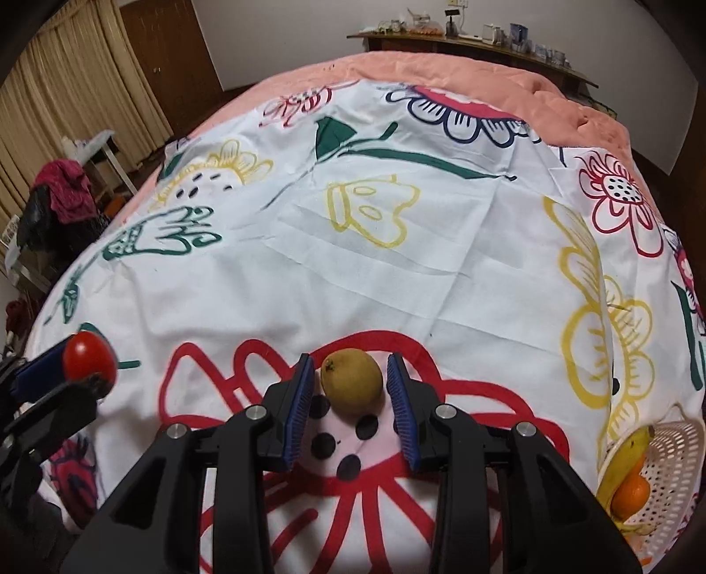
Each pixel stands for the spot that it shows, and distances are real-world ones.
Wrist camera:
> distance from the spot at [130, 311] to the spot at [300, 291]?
11.7 centimeters.
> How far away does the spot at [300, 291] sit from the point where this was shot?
14.5 centimeters.
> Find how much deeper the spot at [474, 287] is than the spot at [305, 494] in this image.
3.6 centimeters.
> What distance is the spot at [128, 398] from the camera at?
10.9 centimeters.
